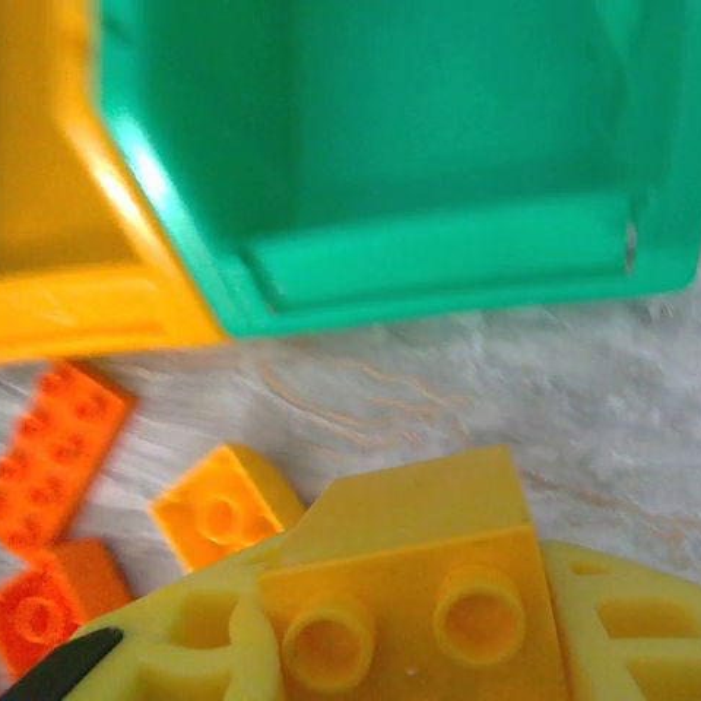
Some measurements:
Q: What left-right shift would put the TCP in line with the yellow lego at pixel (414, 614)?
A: Left 3 millimeters.
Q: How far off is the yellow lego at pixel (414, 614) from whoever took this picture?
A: 62 millimeters.
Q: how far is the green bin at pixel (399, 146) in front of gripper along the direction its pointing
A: 122 millimeters.
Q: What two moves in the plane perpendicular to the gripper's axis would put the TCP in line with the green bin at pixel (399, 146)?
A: Left 10 millimeters, up 53 millimeters.
